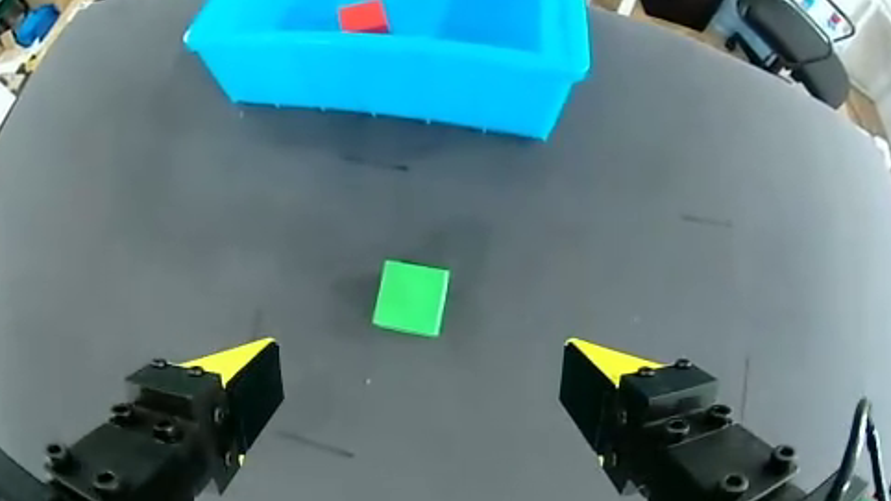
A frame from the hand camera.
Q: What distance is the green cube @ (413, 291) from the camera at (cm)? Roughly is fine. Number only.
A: 17
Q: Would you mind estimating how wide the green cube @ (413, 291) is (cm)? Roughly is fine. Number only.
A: 3
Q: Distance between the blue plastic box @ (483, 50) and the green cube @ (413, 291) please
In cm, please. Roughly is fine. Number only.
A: 11
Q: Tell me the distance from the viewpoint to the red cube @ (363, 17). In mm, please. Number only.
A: 226
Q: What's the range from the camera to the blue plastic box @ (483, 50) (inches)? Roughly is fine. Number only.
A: 7
